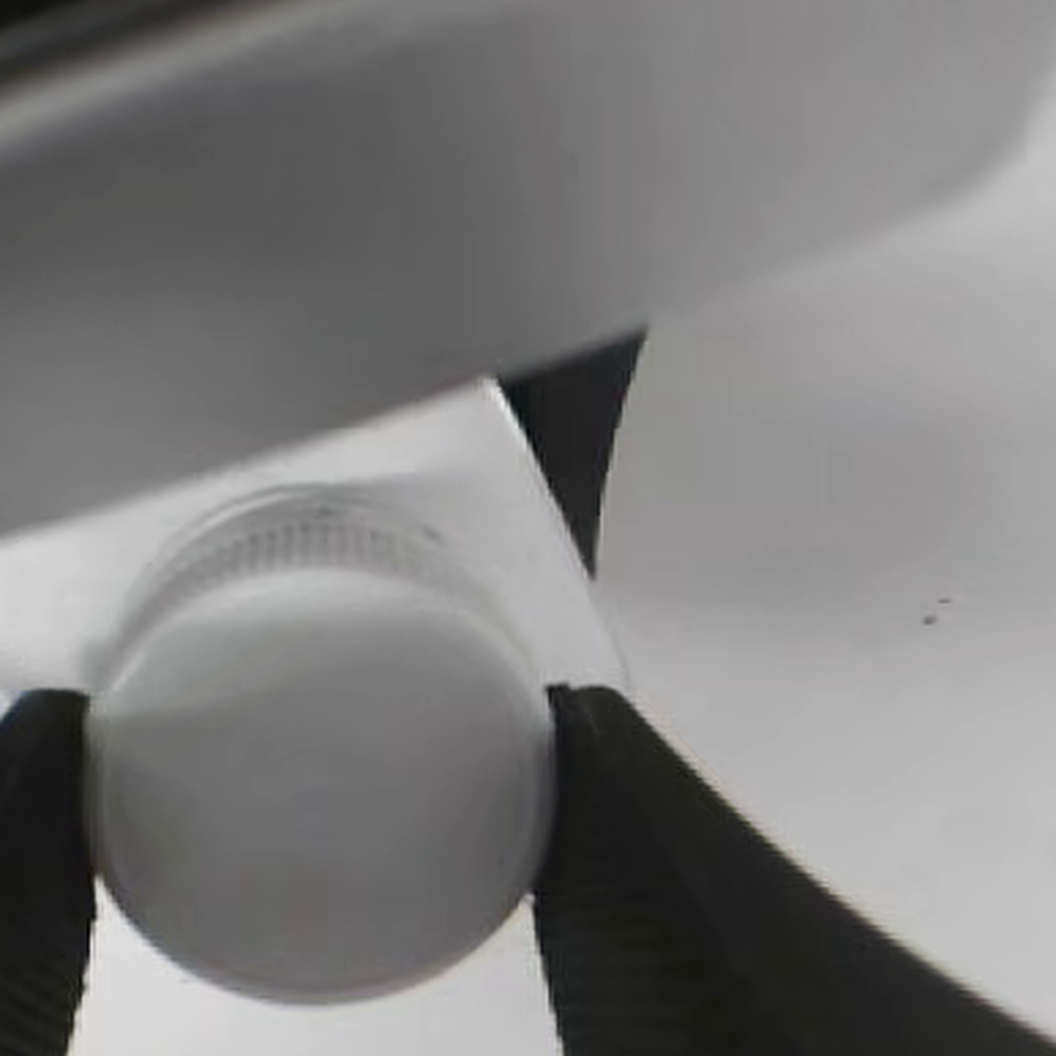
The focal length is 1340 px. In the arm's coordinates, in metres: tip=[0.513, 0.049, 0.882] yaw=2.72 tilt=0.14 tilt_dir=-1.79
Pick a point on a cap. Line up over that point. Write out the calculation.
Cap: at (315, 792)
Where the gripper would land: (320, 790)
Error right in the picture ~ 0.000 m
Error up in the picture ~ 0.005 m
Picture right, in the arm's axes = (cos(yaw), sin(yaw)) = (cos(2.72), sin(2.72)) = (-0.912, 0.409)
Picture up, in the arm's axes = (-sin(yaw), cos(yaw)) = (-0.409, -0.912)
Move = error right * picture right + error up * picture up = 0.000 * (-0.912, 0.409) + 0.005 * (-0.409, -0.912) = (-0.002, -0.005) m
Target = tip + move = (0.513, 0.049) + (-0.002, -0.005) = (0.511, 0.044) m
Distance to move = sqrt((-0.002)**2 + (-0.005)**2) = 0.005 m
Lined up before the move (within 0.02 m)? 0.005 < 0.02, so yes
